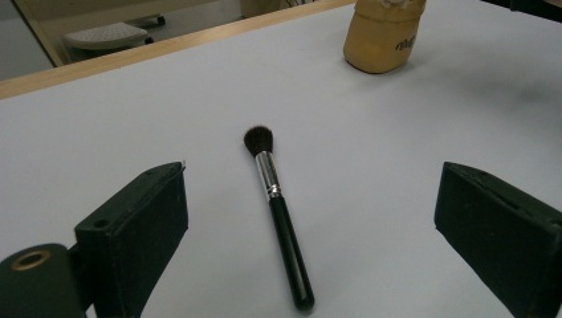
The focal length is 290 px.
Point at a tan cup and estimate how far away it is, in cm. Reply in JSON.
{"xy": [385, 21], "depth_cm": 29.9}
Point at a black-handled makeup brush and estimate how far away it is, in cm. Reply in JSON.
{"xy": [259, 138], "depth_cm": 24.3}
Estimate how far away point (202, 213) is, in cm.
20.7
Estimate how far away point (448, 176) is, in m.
0.088
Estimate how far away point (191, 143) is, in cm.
25.9
